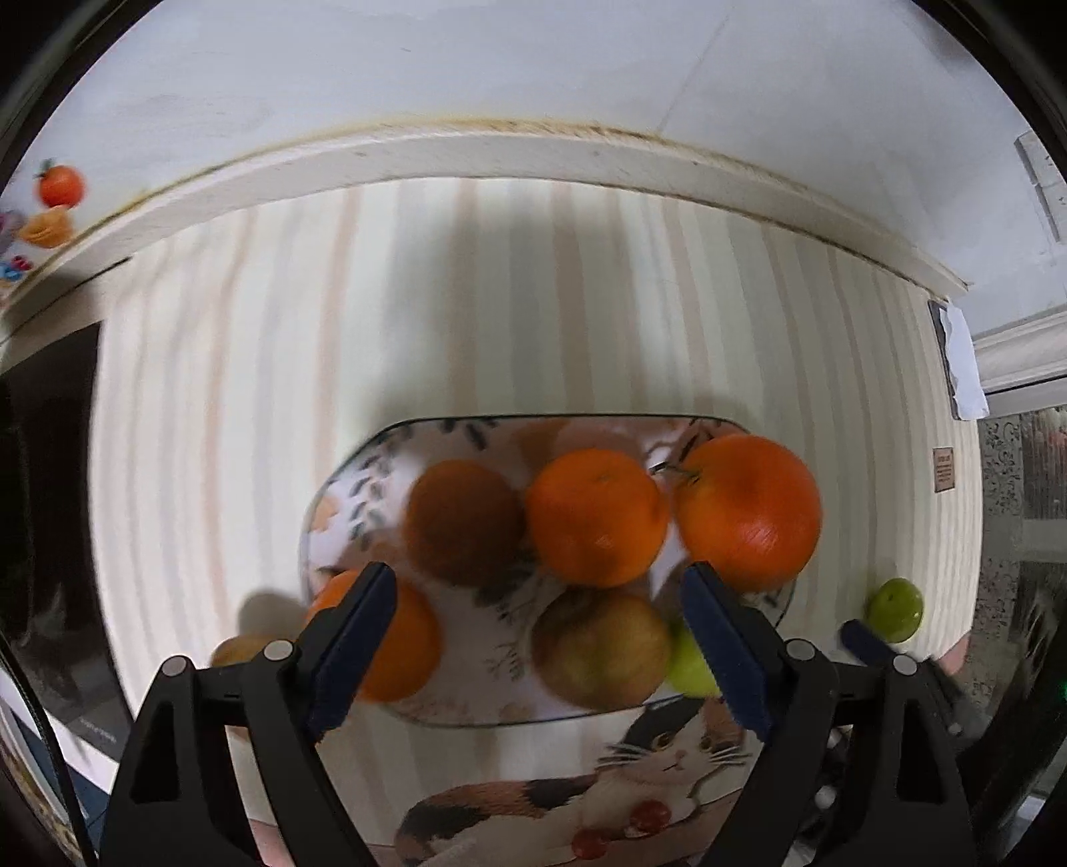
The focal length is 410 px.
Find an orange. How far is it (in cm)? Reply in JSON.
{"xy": [598, 516], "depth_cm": 15.9}
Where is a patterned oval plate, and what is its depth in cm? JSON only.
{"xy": [483, 681], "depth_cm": 19.2}
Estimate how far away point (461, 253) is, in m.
0.23
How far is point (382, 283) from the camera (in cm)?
21.7
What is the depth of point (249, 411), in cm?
19.8
